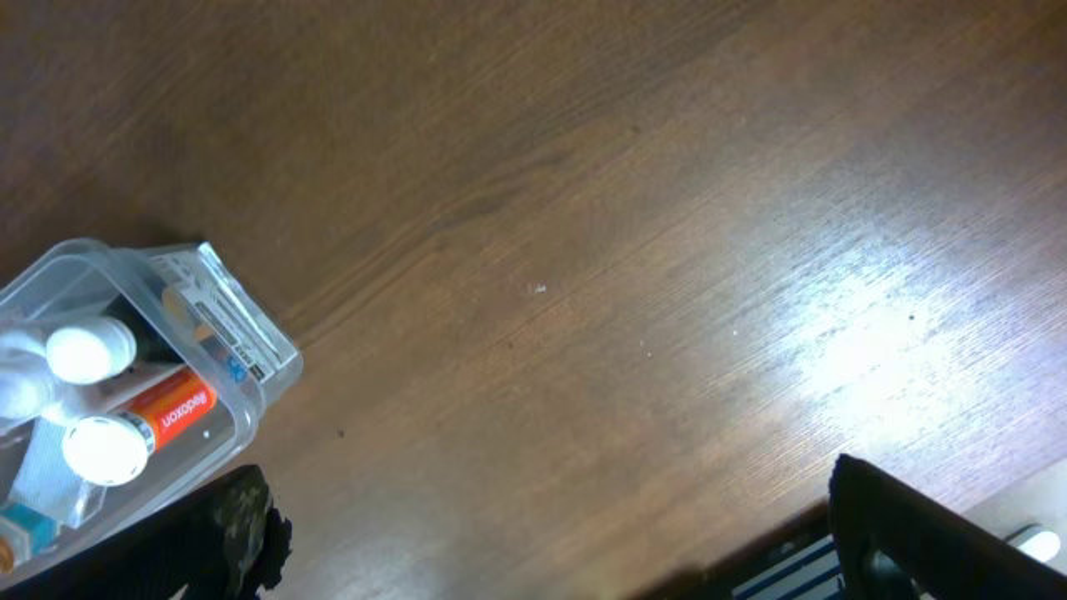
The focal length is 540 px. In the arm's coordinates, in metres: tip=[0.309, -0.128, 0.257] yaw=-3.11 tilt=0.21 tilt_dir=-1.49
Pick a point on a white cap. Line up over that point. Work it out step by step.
White cap: pixel (90, 349)
Going straight down, the gripper lands at: (535, 263)
Error right in the image ~ -0.208 m
Error up in the image ~ -0.024 m
Image right, in the arm's axes = (cos(yaw), sin(yaw)) = (cos(-3.11), sin(-3.11)) = (-1.000, -0.032)
Image up, in the arm's axes = (-sin(yaw), cos(yaw)) = (0.032, -1.000)
Move = error right * image right + error up * image up = -0.208 * (-1.000, -0.032) + (-0.024) * (0.032, -1.000) = (0.207, 0.031) m
Target = tip + move = (0.309, -0.128) + (0.207, 0.031) = (0.516, -0.097) m
Distance to move = sqrt(0.207**2 + 0.031**2) = 0.209 m
Lined up before moving (within 0.02 m)? 0.209 >= 0.02, so no
